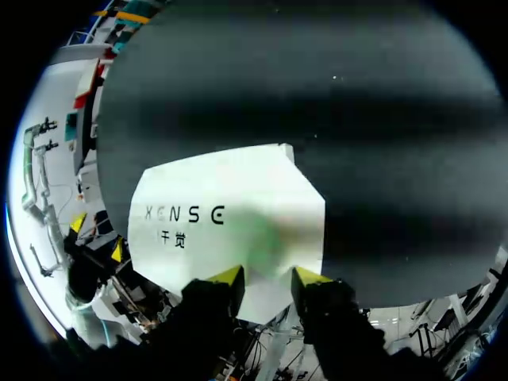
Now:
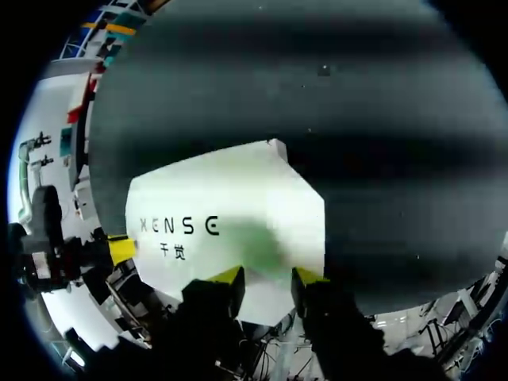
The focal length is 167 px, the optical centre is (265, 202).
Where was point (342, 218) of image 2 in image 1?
[339, 218]
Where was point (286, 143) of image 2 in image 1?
[294, 146]
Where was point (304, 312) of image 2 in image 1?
on the gripper
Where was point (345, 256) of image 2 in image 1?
[340, 253]
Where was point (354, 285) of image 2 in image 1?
[347, 280]
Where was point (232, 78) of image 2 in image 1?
[244, 78]
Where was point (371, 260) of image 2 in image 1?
[363, 258]
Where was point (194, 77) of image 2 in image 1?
[206, 74]
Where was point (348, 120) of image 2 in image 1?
[352, 128]
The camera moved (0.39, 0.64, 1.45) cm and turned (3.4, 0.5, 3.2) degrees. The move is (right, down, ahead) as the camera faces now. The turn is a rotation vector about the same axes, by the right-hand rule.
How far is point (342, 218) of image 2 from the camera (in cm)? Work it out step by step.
Same point in image 1: (339, 218)
Lens distortion: too large to triangulate
Depth by eye ≈ 14.4 cm
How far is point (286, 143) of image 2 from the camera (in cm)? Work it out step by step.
Same point in image 1: (294, 146)
Lens distortion: small
With the camera's turn undone = (294, 146) rotated by (-3.4, -0.5, -3.2) degrees = (289, 155)
Parallax in y = 155 - 143 = 12 px
Pixels from centre = 155 - 202 = -47 px
Depth = (focal length * move down - pixels from centre * move ahead) / parallax = (167 * 0.64 - (-47) * 1.45) / 12 = (106.88 - (-68.15)) / 12 = 175.03 / 12 = 14.6 cm
